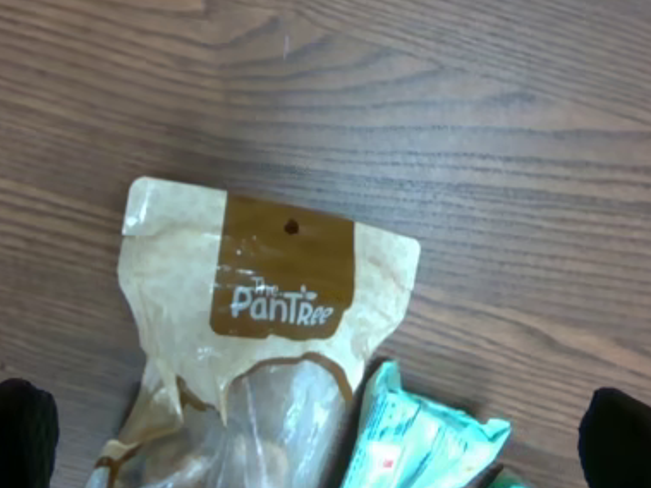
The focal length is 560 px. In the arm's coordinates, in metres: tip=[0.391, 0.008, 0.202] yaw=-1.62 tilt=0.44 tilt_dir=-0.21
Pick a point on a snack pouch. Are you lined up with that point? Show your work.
Snack pouch: at (267, 284)
Going straight down, the gripper lands at: (284, 284)
Error right in the picture ~ -0.008 m
Error up in the picture ~ 0.000 m
Picture right, in the arm's axes = (cos(yaw), sin(yaw)) = (cos(-1.62), sin(-1.62)) = (-0.049, -0.999)
Picture up, in the arm's axes = (-sin(yaw), cos(yaw)) = (0.999, -0.049)
Move = error right * picture right + error up * picture up = -0.008 * (-0.049, -0.999) + 0.000 * (0.999, -0.049) = (0.000, 0.008) m
New position = tip + move = (0.391, 0.008) + (0.000, 0.008) = (0.391, 0.016) m
Length of the move = sqrt(0.000**2 + 0.008**2) = 0.008 m
Lined up (within 0.02 m)? 0.008 < 0.02, so yes
